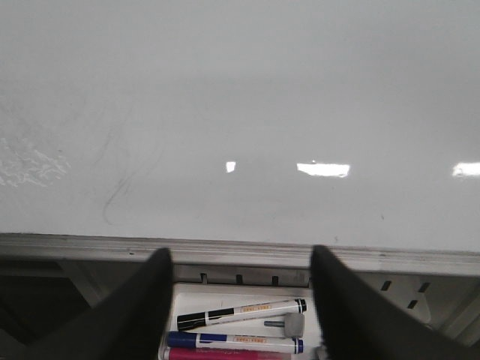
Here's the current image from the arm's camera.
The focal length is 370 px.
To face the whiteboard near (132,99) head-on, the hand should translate 0.083 meters to the left and 0.024 meters up.
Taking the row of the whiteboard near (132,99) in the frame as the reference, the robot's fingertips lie below it.
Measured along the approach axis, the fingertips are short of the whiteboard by 0.187 meters.
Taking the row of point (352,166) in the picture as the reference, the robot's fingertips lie below it.
